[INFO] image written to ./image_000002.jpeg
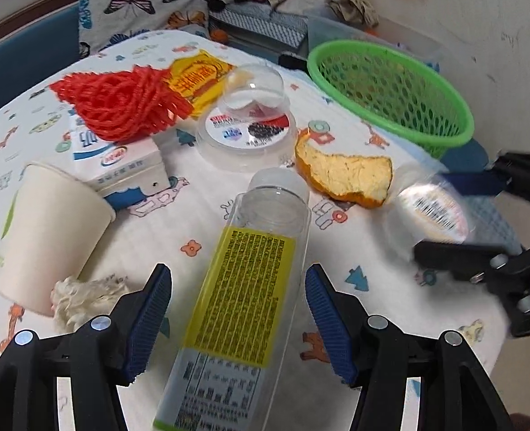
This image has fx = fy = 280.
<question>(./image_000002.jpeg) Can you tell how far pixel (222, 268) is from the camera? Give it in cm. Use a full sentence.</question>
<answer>Pixel (222, 268) lies at roughly 11.9 cm from the camera.</answer>
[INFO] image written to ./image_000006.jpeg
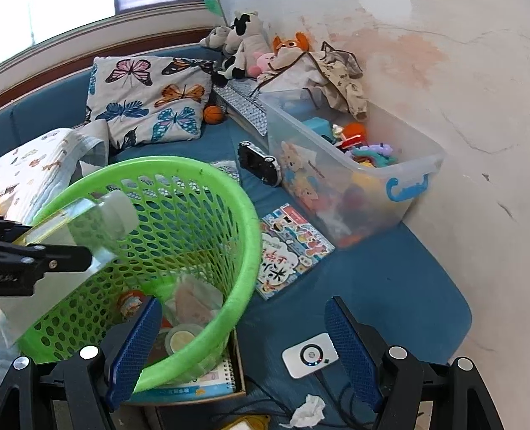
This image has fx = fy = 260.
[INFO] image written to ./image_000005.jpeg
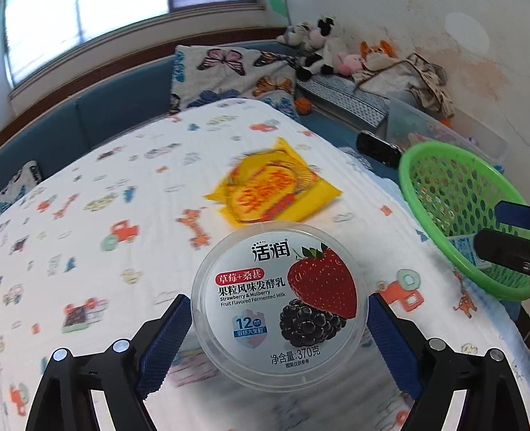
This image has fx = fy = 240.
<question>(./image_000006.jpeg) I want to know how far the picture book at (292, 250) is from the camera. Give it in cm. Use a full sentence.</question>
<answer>The depth of the picture book at (292, 250) is 57.6 cm.</answer>
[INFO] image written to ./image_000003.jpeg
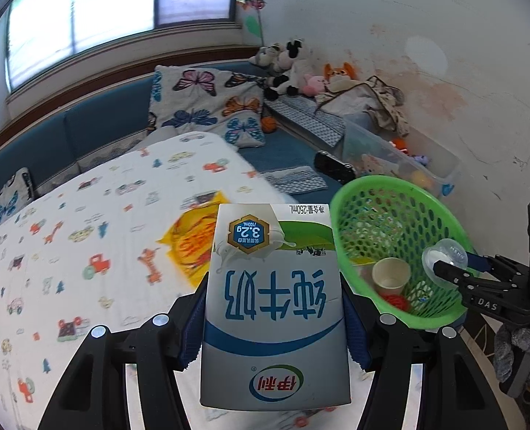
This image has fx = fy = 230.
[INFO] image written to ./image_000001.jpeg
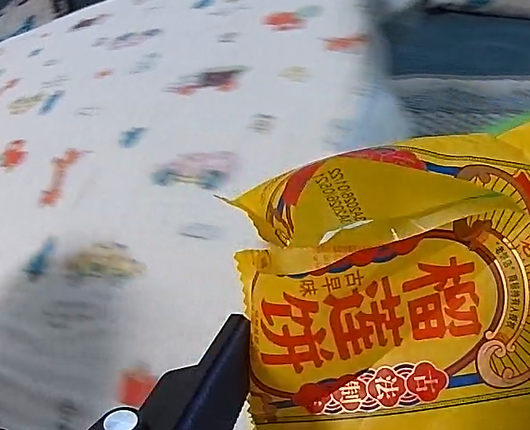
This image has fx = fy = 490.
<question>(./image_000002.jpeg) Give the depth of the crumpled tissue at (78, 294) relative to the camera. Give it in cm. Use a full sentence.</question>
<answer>From the lens, the crumpled tissue at (78, 294) is about 10.4 cm away.</answer>
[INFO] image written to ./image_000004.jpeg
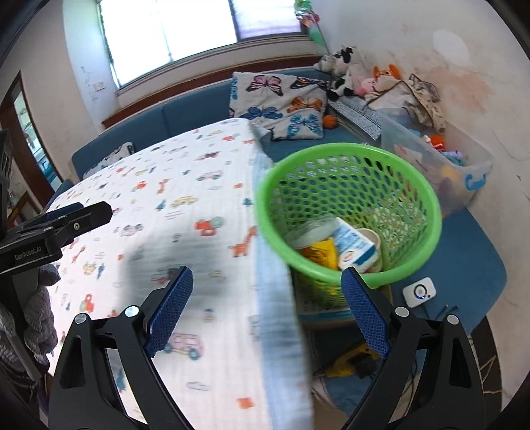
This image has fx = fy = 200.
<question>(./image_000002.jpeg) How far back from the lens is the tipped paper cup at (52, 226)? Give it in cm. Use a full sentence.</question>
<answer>From the lens, the tipped paper cup at (52, 226) is about 12.3 cm away.</answer>
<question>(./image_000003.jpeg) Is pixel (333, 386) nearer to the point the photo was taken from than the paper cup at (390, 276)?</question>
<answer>Yes</answer>
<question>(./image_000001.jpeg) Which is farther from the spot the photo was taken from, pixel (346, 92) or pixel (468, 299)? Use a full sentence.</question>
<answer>As for pixel (346, 92) and pixel (468, 299), the farther away is pixel (346, 92).</answer>
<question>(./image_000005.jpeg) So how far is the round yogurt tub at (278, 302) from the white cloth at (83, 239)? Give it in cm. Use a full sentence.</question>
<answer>The round yogurt tub at (278, 302) and the white cloth at (83, 239) sit about 23.0 cm from each other.</answer>
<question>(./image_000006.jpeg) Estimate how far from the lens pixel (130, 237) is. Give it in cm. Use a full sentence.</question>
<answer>Pixel (130, 237) appears at a camera distance of 34.7 cm.</answer>
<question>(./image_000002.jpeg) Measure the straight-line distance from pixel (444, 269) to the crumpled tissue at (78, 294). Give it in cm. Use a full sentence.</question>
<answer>distance from pixel (444, 269) to the crumpled tissue at (78, 294) is roughly 17.9 cm</answer>
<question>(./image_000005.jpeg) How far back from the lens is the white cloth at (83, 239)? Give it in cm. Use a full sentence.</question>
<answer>From where the picture was taken, the white cloth at (83, 239) is about 20.7 cm away.</answer>
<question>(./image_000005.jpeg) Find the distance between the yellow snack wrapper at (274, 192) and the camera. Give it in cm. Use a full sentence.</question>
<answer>The estimated depth of the yellow snack wrapper at (274, 192) from the camera is 19.9 cm.</answer>
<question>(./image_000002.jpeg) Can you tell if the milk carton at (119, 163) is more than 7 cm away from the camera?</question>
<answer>Yes</answer>
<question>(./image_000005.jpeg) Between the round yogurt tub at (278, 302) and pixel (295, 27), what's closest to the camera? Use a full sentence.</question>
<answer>The round yogurt tub at (278, 302) and pixel (295, 27) differ in depth, and the closer of them is the round yogurt tub at (278, 302).</answer>
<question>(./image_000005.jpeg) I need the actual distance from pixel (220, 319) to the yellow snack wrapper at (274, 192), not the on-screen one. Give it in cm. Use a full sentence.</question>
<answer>In the real scene, pixel (220, 319) and the yellow snack wrapper at (274, 192) are separated by 12.1 cm, point to point.</answer>
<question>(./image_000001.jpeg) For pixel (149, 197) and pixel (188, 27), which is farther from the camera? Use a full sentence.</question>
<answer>Between pixel (149, 197) and pixel (188, 27), the greater distance from the camera belongs to pixel (188, 27).</answer>
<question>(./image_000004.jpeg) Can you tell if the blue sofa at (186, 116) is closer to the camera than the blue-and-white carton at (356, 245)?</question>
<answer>No</answer>
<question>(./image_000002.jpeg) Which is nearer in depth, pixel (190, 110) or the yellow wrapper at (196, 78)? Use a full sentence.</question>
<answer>When pixel (190, 110) and the yellow wrapper at (196, 78) are compared by distance to the camera, the closer is pixel (190, 110).</answer>
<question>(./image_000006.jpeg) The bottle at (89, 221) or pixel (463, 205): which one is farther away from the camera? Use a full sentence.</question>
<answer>Of the bottle at (89, 221) and pixel (463, 205), the more remote from the camera is pixel (463, 205).</answer>
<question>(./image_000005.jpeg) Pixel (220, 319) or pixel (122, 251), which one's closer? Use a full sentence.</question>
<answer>Looking at pixel (122, 251) and pixel (220, 319), the camera sits closer to pixel (220, 319).</answer>
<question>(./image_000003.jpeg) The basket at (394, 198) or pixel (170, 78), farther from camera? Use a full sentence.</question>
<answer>Of the basket at (394, 198) and pixel (170, 78), the more remote from the camera is pixel (170, 78).</answer>
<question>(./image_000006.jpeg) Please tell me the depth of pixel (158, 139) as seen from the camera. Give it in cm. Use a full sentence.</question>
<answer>From where the picture was taken, pixel (158, 139) is about 95.0 cm away.</answer>
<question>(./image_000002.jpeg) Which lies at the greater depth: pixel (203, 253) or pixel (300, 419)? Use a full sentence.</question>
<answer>Given pixel (203, 253) and pixel (300, 419), the farther one from the lens is pixel (203, 253).</answer>
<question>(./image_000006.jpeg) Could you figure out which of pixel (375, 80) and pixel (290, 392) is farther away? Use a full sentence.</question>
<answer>Of pixel (375, 80) and pixel (290, 392), the more distant from the viewpoint is pixel (375, 80).</answer>
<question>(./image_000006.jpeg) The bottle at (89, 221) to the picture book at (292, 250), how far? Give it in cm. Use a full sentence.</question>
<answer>The segment joining the bottle at (89, 221) and the picture book at (292, 250) has a length of 46.1 cm.</answer>
